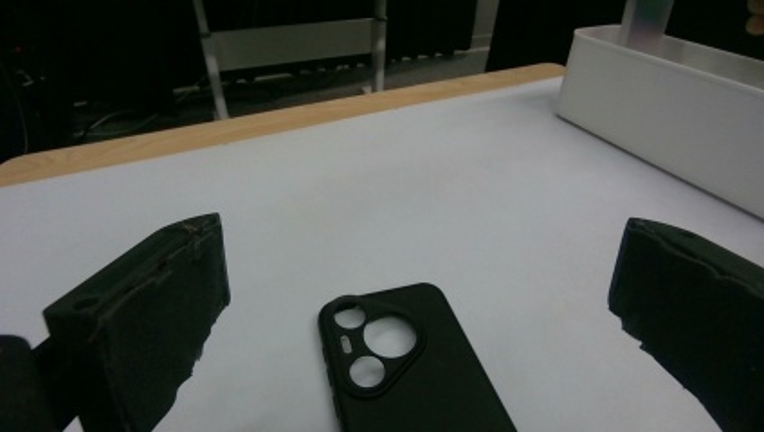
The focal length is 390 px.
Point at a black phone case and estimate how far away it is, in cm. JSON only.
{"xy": [424, 378], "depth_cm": 19.0}
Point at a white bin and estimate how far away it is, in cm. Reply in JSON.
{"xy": [669, 117], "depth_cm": 35.7}
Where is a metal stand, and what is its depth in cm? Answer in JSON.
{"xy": [291, 40], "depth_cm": 161.6}
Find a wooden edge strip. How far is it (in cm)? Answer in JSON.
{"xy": [272, 117], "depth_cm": 46.9}
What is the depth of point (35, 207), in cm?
28.9
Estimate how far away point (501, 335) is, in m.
0.224
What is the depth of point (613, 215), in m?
0.322
